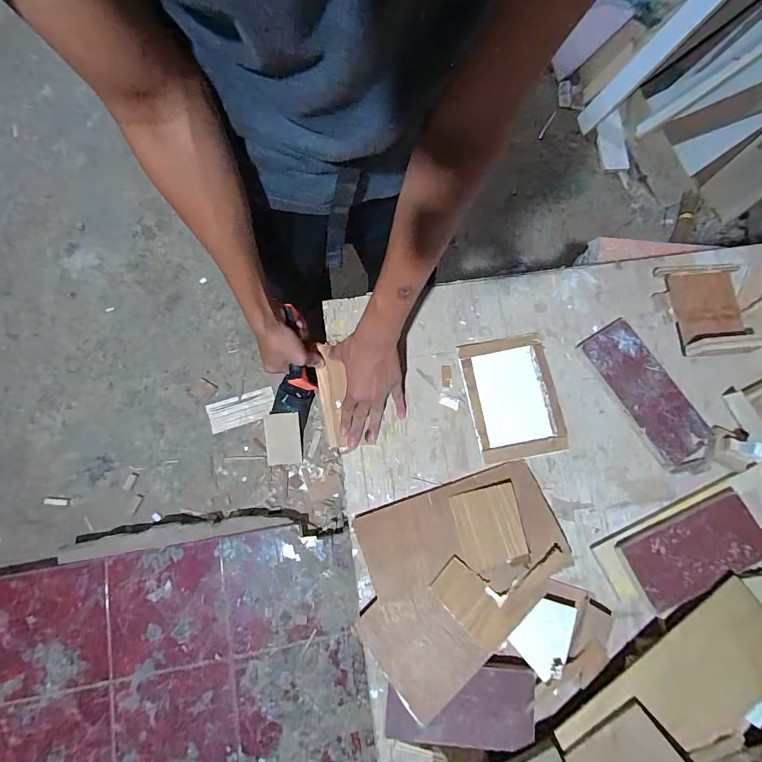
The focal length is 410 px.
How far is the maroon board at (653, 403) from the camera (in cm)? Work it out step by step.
Edges: (602, 327), (698, 460)
True span ~ 25.2 cm
Span in the image = sqrt((698 - 602)**2 + (460 - 327)**2) = 164 px
Distance from the camera = focal length * true span / span in the image = 410 * 25.2 / 164 = 63.0 cm
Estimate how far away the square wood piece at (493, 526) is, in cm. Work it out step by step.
Edges: (479, 487), (498, 566)
True span ~ 11.3 cm
Span in the image = sqrt((498 - 479)**2 + (566 - 487)**2) = 81 px
Distance from the camera = focal length * true span / span in the image = 410 * 11.3 / 81 = 57.2 cm
